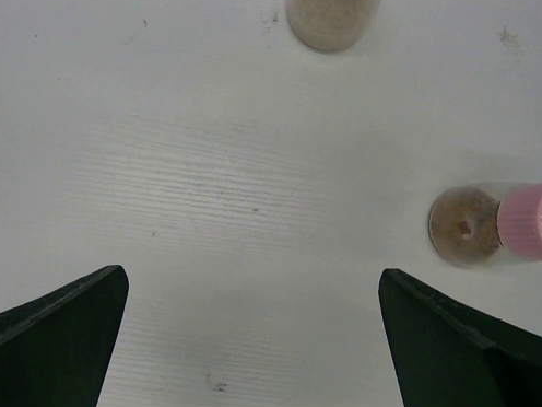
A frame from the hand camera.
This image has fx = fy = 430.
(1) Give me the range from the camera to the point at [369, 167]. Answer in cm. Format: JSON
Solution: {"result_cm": 32.8}
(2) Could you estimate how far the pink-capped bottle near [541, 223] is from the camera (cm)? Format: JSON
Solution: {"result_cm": 22.8}
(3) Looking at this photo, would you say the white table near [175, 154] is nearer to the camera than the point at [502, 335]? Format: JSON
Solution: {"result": false}
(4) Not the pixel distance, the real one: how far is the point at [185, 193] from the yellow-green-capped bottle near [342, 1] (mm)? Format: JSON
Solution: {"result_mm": 164}
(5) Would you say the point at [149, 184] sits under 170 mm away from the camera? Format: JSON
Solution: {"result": false}
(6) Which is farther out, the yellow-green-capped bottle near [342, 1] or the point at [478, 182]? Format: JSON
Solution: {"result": "point at [478, 182]"}
